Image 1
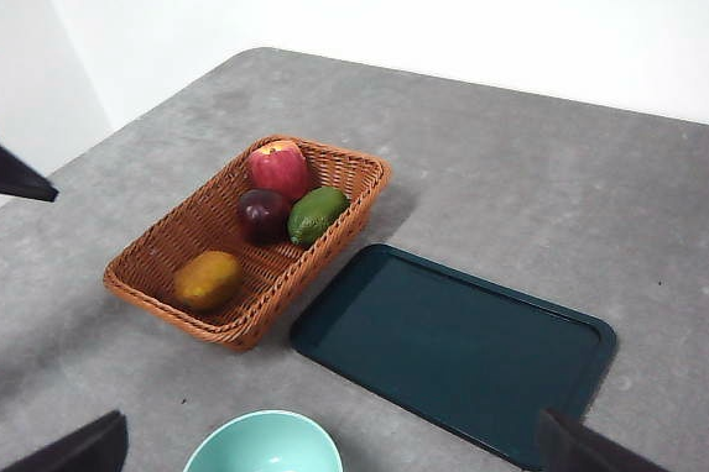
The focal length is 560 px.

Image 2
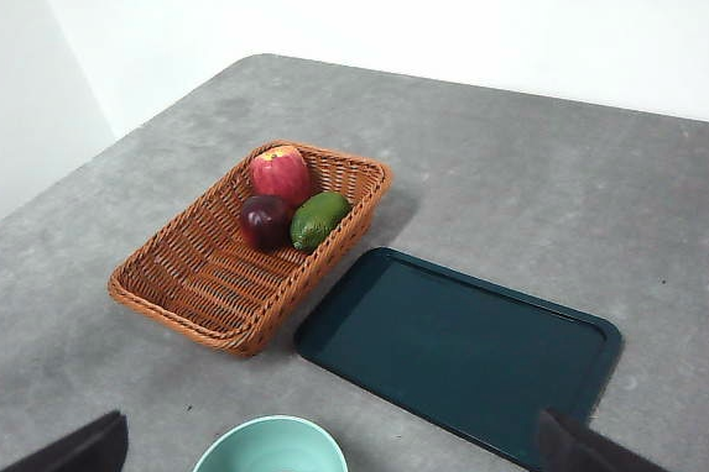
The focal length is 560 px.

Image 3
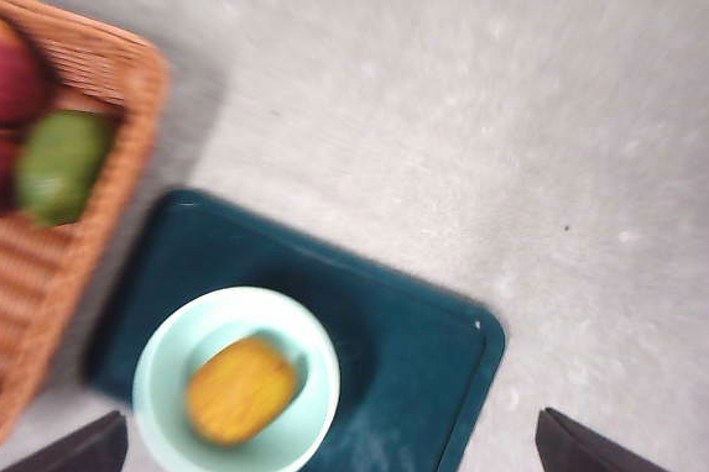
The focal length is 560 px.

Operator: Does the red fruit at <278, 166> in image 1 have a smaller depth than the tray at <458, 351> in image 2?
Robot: No
